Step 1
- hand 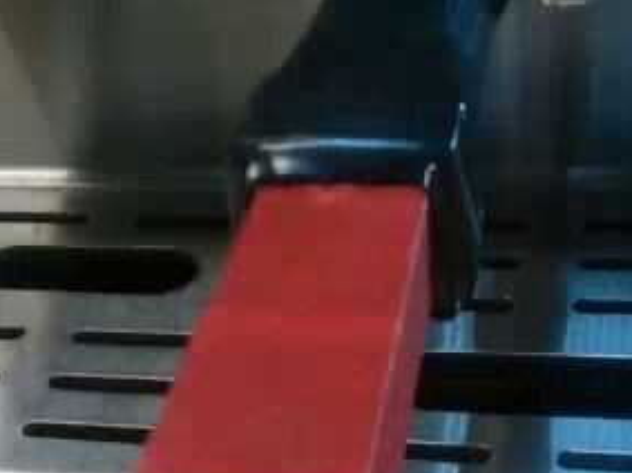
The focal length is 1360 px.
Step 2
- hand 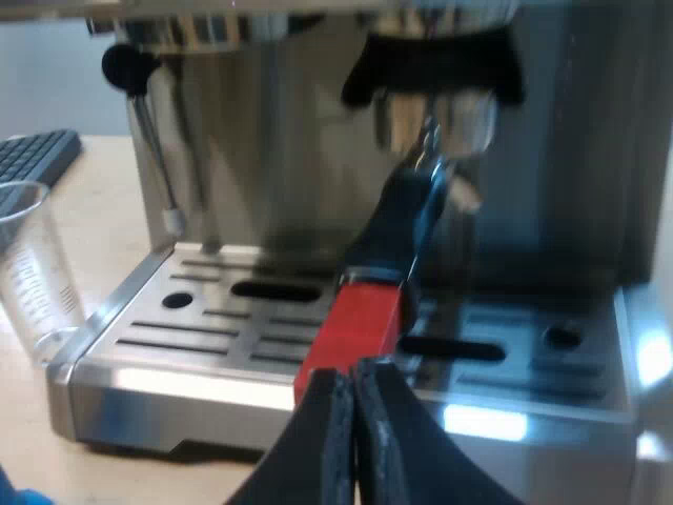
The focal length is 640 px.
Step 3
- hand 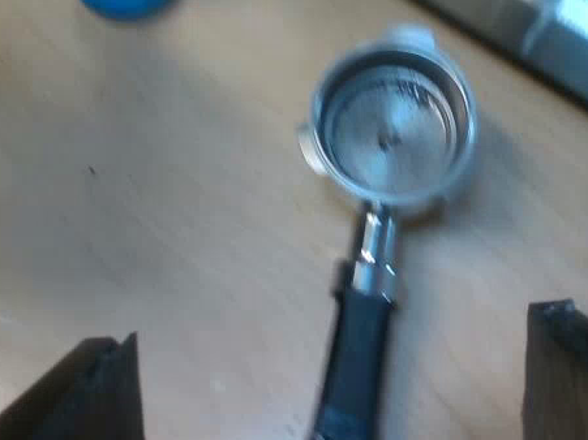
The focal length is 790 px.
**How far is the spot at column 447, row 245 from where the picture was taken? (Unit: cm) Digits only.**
33.3

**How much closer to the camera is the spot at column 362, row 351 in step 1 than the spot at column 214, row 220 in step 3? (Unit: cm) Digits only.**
21.3

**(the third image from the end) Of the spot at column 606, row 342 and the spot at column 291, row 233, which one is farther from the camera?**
spot at column 606, row 342

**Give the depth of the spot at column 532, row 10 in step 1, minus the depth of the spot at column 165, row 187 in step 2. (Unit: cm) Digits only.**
-8.4

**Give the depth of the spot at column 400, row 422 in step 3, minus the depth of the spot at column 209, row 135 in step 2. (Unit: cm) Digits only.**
-8.3

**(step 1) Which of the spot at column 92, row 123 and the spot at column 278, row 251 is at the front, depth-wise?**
spot at column 278, row 251

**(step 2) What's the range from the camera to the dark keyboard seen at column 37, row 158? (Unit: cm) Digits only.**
70.0

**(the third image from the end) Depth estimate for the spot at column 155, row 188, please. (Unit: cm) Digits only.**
35.8

